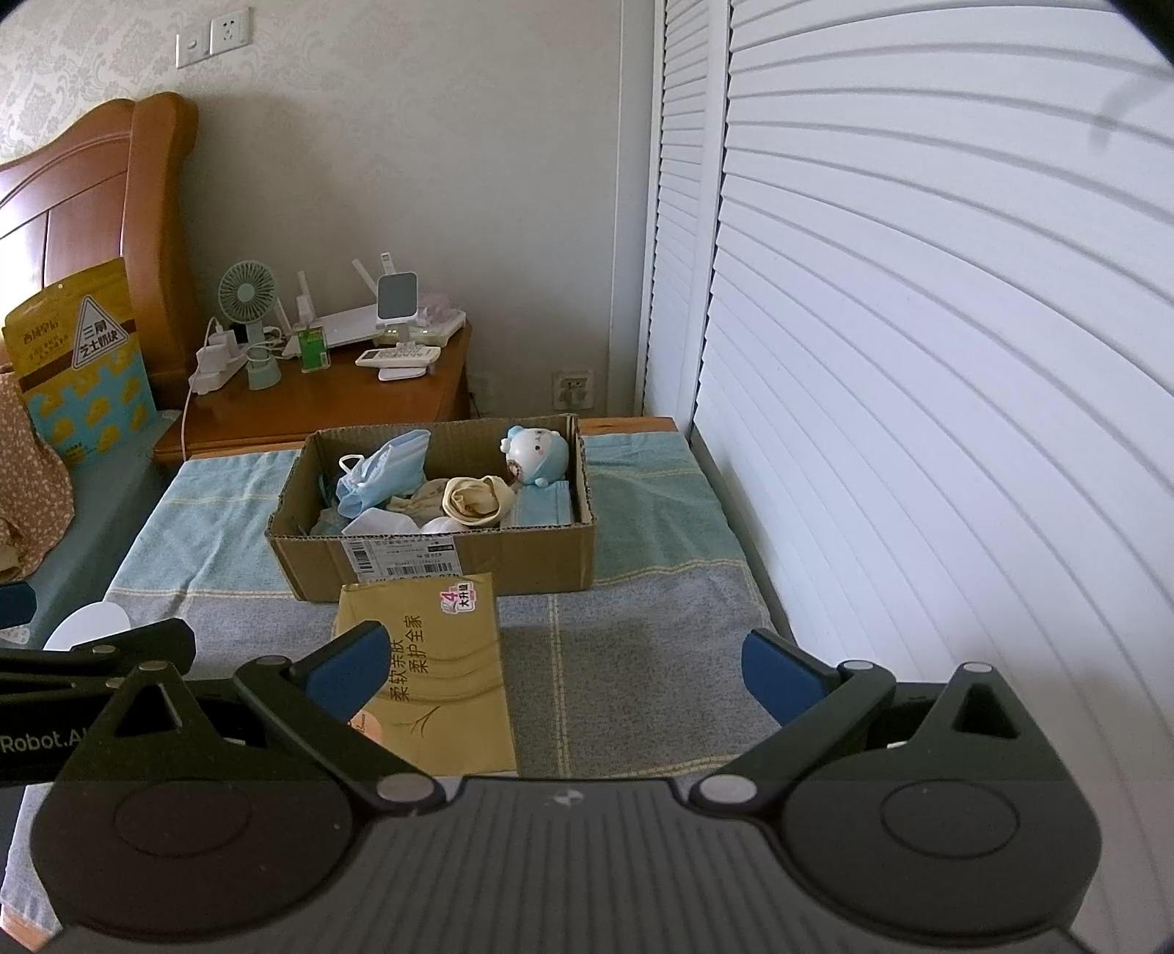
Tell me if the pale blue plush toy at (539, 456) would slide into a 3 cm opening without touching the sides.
No.
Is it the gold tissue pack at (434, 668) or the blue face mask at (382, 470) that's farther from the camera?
The blue face mask is deeper.
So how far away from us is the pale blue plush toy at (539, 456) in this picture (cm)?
41.4 cm, roughly.
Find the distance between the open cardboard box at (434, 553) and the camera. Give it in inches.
About 13.7 in.
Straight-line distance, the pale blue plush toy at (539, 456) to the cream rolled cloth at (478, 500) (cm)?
Estimated: 6.7 cm.
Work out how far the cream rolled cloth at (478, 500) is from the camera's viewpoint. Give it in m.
It's roughly 0.371 m from the lens.
